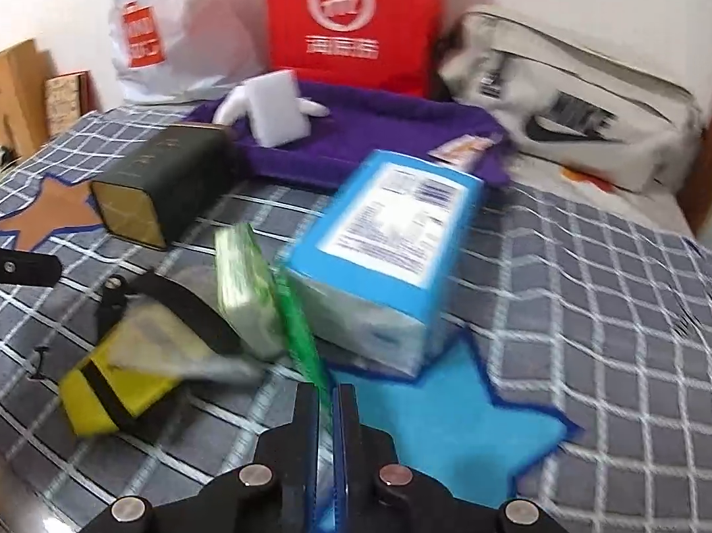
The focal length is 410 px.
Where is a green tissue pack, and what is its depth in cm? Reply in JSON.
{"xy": [251, 285], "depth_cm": 21.5}
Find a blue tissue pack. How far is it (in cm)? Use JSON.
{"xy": [383, 246], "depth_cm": 23.7}
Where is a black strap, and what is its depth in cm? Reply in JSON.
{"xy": [104, 393], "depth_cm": 19.6}
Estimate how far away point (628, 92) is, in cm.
35.4
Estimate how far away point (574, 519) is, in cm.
16.7
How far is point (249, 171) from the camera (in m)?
0.382
